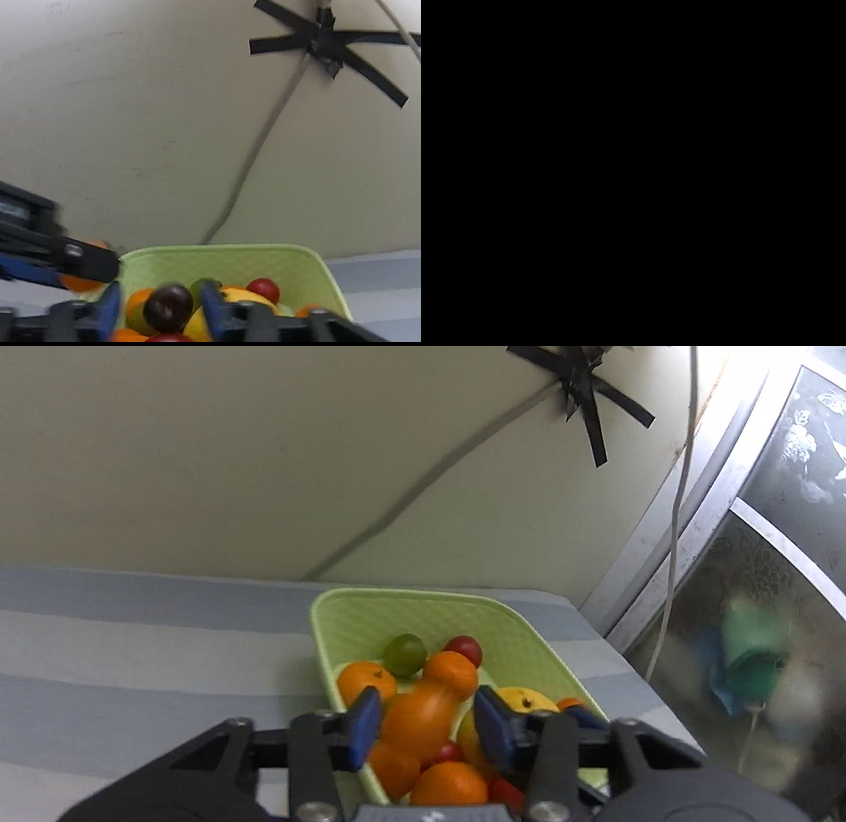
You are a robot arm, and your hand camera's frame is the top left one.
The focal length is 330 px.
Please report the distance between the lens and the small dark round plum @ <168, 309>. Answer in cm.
Roughly 17.4 cm from the viewpoint.
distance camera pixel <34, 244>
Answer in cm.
About 10.0 cm from the camera.
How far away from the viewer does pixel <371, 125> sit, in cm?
About 35.6 cm.
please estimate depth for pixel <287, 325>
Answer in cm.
Depth: 8.4 cm.
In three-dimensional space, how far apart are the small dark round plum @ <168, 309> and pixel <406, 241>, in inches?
That's roughly 13.6 in.
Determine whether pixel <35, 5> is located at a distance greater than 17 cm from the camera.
Yep.
